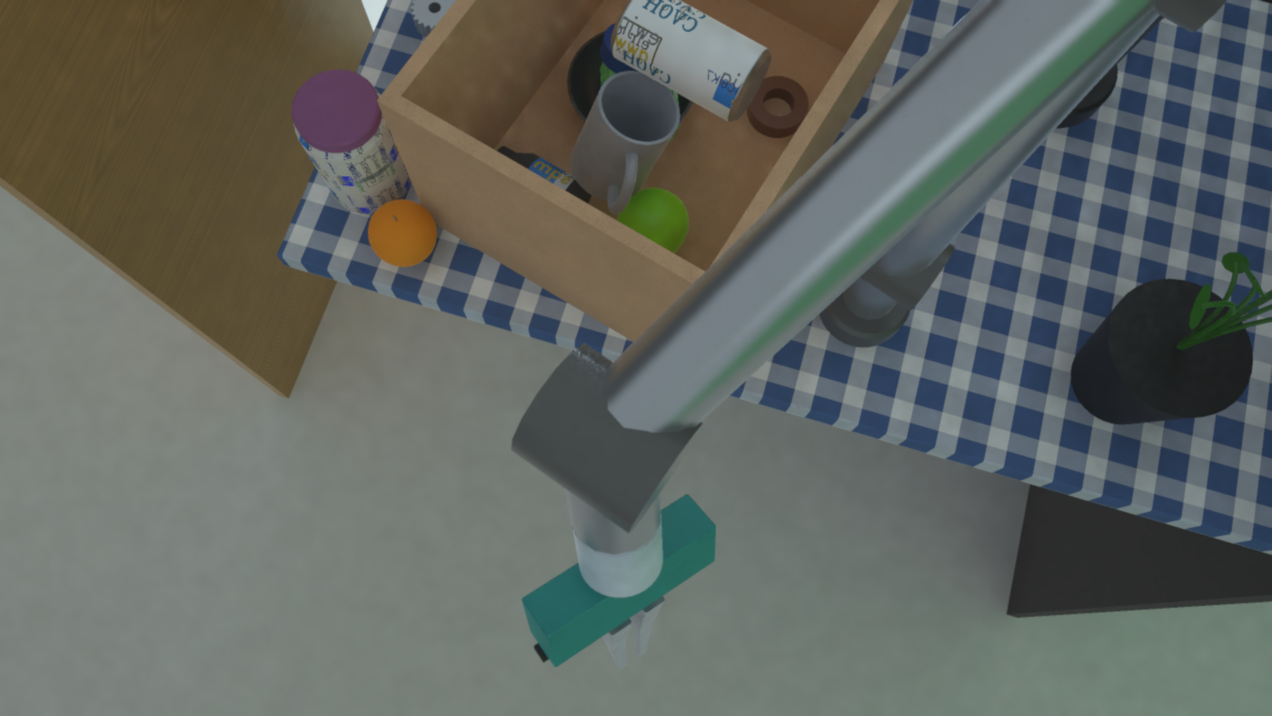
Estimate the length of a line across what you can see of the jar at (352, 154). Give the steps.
Real size ≈ 14.3 cm
Opposite edges: (323, 72), (373, 213)
Apparent size = √((373 − 323)² + (213 − 72)²) = 150 px
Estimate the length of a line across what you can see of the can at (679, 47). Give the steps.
Real size ≈ 12.7 cm
Opposite edges: (620, 14), (757, 90)
Apparent size = √((757 − 620)² + (90 − 14)²) = 157 px
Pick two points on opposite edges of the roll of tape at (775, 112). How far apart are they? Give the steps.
Real size ≈ 6.6 cm
Opposite edges: (763, 135), (794, 81)
Apparent size = √((794 − 763)² + (135 − 81)²) = 62 px
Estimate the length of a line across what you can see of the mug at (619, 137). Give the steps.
Real size ≈ 6.9 cm
Opposite edges: (587, 118), (657, 160)
Apparent size = √((657 − 587)² + (160 − 118)²) = 82 px
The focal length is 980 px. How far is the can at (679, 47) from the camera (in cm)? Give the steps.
Depth = focal length × real size ÷ apparent size = 980 × 12.7 ÷ 157 = 79.3 cm
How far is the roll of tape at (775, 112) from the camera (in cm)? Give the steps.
Depth = focal length × real size ÷ apparent size = 980 × 6.6 ÷ 62 = 104.3 cm
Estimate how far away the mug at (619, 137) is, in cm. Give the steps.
Depth = focal length × real size ÷ apparent size = 980 × 6.9 ÷ 82 = 82.5 cm
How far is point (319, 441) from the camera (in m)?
1.76
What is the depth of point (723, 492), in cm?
175.5
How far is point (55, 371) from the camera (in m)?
1.78
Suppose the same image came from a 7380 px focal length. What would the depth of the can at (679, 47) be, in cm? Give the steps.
Depth = focal length × real size ÷ apparent size = 7380 × 12.7 ÷ 157 = 597.0 cm
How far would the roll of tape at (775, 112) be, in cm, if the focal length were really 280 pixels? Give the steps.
Depth = focal length × real size ÷ apparent size = 280 × 6.6 ÷ 62 = 29.8 cm
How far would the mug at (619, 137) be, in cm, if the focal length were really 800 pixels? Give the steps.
Depth = focal length × real size ÷ apparent size = 800 × 6.9 ÷ 82 = 67.3 cm
